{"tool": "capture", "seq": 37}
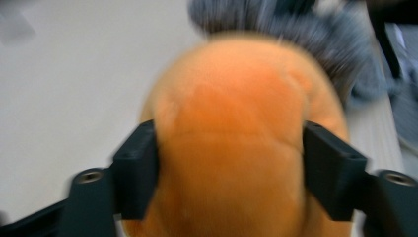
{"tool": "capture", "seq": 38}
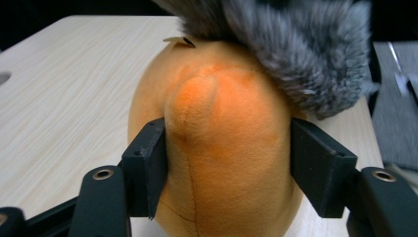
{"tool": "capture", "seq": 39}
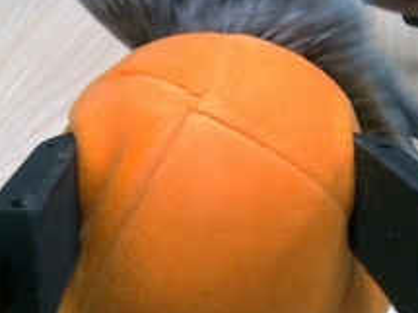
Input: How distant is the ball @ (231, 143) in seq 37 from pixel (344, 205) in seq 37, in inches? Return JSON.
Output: {"value_in": 1.7}
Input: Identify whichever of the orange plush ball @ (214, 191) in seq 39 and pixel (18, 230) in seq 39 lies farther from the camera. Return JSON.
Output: {"value": "orange plush ball @ (214, 191) in seq 39"}
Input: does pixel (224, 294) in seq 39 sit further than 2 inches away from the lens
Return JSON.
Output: {"value": true}
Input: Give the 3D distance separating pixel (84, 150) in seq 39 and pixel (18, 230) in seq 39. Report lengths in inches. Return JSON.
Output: {"value_in": 1.2}
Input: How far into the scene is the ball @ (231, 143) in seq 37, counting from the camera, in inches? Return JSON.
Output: {"value_in": 3.4}
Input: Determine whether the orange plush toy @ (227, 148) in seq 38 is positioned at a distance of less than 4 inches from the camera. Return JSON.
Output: {"value": true}
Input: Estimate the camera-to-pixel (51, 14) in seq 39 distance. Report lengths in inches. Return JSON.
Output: {"value_in": 13.9}
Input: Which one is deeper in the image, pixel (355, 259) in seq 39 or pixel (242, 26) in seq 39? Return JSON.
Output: {"value": "pixel (242, 26) in seq 39"}
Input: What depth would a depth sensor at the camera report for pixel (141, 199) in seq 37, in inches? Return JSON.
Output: {"value_in": 2.7}
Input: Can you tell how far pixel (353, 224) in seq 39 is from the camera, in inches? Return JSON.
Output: {"value_in": 3.8}
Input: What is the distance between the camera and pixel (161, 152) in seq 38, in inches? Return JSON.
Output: {"value_in": 3.1}
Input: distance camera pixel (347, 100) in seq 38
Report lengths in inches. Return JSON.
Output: {"value_in": 3.7}
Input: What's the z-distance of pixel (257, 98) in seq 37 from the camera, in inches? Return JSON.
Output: {"value_in": 3.6}
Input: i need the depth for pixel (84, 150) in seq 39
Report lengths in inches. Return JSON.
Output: {"value_in": 3.6}
